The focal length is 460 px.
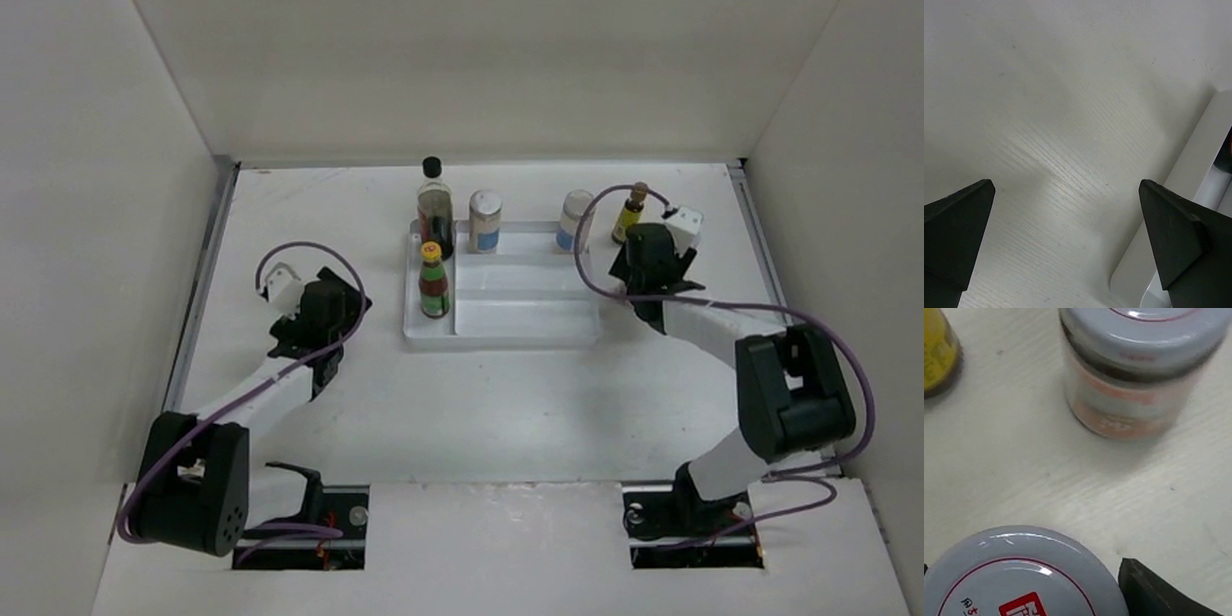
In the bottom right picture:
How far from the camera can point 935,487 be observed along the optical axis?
22.8 cm

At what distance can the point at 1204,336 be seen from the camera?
0.145 meters

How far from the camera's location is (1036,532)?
4.58 inches

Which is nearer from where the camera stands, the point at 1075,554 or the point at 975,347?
the point at 1075,554

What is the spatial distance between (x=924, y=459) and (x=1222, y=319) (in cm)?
15.6

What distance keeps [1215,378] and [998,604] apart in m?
0.178

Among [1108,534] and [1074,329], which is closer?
[1074,329]

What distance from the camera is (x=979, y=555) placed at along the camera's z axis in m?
0.111

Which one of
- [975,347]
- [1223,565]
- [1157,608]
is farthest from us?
[975,347]

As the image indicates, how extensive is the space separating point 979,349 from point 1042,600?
174 millimetres

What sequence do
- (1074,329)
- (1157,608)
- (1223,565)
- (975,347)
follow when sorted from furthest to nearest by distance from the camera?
1. (975,347)
2. (1223,565)
3. (1074,329)
4. (1157,608)

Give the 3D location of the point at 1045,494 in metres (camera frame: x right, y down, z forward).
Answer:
(-0.016, 0.016, 0.226)

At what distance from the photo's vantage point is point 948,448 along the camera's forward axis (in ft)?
0.765

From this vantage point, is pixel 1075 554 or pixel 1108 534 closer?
pixel 1075 554

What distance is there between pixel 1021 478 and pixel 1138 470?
0.058 meters

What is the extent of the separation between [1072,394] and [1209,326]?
81 millimetres

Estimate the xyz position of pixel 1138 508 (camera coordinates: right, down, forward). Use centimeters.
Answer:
(2.9, 2.3, 22.4)

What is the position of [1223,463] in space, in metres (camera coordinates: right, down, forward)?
(0.071, 0.001, 0.230)

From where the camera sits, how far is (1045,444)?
0.233 meters

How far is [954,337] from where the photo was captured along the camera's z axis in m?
0.226

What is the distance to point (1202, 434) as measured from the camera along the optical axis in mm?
234

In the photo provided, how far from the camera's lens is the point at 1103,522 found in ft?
0.731
